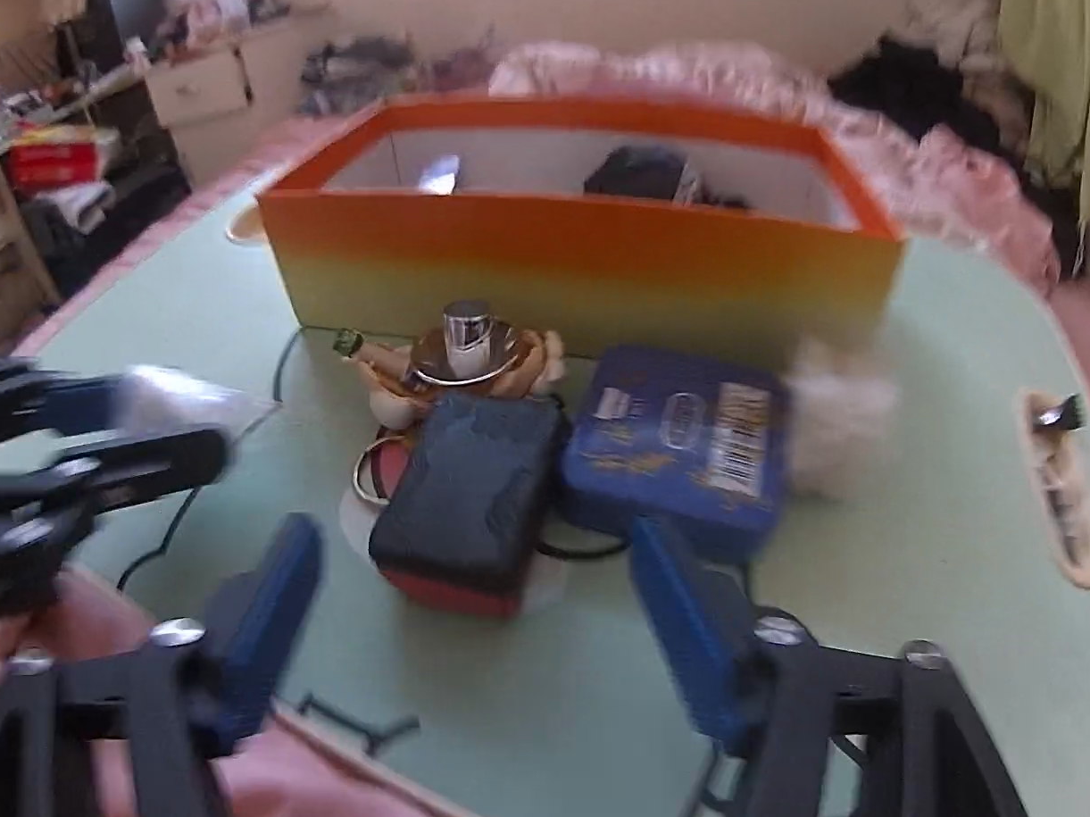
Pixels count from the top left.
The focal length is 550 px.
Which way should the orange box located at (374, 255) slide to get closer to the centre of the photo, right or left?
right
Comparing the orange box located at (374, 255) with the black case located at (463, 518), is it an error to call the orange box located at (374, 255) the smaller one?
yes
A slot cut to match the width of the orange box located at (374, 255) is used for the black case located at (463, 518). Is the slot too narrow or too wide for it?
too wide
